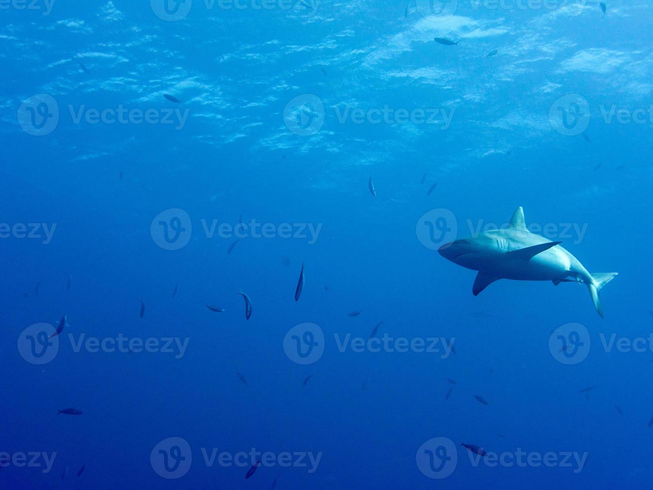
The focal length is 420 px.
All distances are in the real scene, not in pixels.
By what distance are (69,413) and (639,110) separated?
90.5 ft

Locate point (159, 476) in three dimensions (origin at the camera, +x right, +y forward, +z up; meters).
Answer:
(-17.71, 45.29, -24.48)

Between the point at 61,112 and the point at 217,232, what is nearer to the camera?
the point at 61,112

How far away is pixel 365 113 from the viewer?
2197 centimetres

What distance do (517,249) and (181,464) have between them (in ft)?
171

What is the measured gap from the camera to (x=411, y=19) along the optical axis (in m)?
16.0

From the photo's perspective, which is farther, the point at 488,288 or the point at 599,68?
the point at 488,288

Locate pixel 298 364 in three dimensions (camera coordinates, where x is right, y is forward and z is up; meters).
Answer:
(-4.96, 75.48, -21.22)

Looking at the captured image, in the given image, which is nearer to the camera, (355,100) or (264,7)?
(264,7)

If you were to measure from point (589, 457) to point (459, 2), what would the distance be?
7312 cm

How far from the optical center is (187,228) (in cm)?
4082

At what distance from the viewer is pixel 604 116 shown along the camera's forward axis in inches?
855

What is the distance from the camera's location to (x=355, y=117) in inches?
889

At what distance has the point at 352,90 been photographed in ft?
66.1

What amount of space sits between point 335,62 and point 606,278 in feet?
49.0

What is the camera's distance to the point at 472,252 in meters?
4.75

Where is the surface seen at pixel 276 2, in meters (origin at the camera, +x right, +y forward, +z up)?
(-1.85, 15.59, 8.92)

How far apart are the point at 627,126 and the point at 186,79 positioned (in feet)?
76.1

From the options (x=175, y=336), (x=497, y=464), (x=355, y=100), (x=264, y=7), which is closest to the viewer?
(x=264, y=7)

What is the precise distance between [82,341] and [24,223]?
19.4 m

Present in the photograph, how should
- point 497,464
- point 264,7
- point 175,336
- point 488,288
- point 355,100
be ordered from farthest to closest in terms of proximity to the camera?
point 175,336
point 497,464
point 488,288
point 355,100
point 264,7

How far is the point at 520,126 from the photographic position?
23.0m

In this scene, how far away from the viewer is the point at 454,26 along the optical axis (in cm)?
1632
